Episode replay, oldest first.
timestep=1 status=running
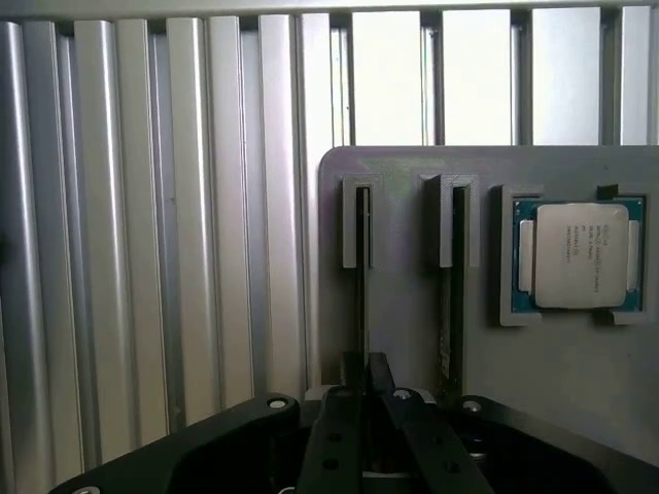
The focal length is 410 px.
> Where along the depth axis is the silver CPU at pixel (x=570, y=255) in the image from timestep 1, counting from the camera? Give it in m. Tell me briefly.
Around 0.159 m.
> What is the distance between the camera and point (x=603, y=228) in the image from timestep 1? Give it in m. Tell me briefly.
About 0.159 m.
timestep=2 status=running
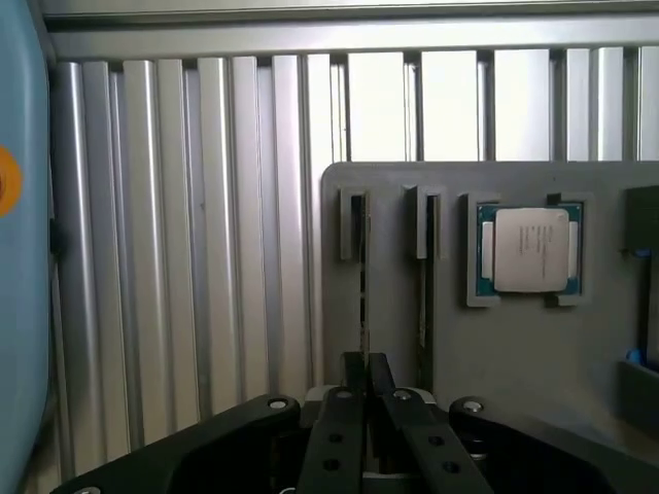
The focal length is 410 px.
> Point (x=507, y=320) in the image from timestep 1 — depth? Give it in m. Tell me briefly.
Somewhere near 0.164 m.
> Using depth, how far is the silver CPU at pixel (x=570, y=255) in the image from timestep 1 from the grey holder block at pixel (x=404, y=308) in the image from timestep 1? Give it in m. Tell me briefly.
Roughly 0.069 m.
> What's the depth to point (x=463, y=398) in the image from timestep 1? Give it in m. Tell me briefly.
It's about 0.107 m away.
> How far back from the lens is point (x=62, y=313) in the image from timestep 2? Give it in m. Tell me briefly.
About 0.224 m.
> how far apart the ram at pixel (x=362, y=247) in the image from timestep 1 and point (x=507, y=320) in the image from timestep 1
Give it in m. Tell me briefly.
Just about 0.067 m.
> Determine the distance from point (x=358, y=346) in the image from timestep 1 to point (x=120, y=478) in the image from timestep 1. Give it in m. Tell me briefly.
About 0.111 m, straight-line.
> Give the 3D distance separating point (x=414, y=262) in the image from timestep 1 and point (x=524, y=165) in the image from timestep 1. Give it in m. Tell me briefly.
My estimate is 0.063 m.
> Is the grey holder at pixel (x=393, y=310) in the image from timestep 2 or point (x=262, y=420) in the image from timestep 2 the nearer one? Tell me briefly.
Point (x=262, y=420) in the image from timestep 2.
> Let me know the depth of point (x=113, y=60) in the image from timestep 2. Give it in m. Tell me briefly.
I'd estimate 0.219 m.
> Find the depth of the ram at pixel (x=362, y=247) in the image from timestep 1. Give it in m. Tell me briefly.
I'd estimate 0.155 m.
